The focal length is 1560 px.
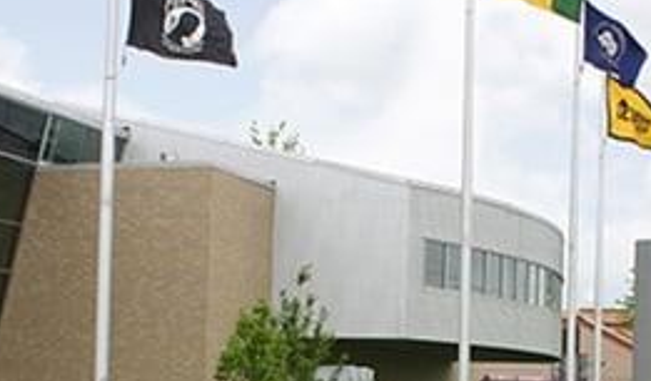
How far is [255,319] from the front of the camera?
27702 millimetres

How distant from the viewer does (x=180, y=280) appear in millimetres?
35460

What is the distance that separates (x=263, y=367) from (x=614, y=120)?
857cm

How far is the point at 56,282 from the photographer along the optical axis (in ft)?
118

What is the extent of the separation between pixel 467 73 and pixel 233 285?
1358 centimetres

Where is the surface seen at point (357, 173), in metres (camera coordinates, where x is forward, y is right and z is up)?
(40.47, 0.84, 0.45)

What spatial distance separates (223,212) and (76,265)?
11.8 ft

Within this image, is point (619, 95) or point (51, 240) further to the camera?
point (51, 240)

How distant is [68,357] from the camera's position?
35.7m

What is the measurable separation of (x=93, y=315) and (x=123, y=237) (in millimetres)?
1970

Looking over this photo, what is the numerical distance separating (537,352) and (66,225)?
1784 cm

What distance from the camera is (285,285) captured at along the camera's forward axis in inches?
1576

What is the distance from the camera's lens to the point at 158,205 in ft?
118

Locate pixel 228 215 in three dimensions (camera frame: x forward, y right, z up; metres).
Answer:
(36.81, -2.29, -0.59)

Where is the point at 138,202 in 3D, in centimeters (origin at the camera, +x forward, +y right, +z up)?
(3612, -430, -29)

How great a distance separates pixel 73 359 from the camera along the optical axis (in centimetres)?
3566

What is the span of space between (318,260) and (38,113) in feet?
27.8

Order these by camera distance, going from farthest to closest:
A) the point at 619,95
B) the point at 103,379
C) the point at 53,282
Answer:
the point at 53,282
the point at 619,95
the point at 103,379

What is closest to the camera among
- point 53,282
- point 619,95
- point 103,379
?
point 103,379

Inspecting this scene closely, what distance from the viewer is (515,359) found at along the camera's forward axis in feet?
171

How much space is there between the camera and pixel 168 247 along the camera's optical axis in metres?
35.7
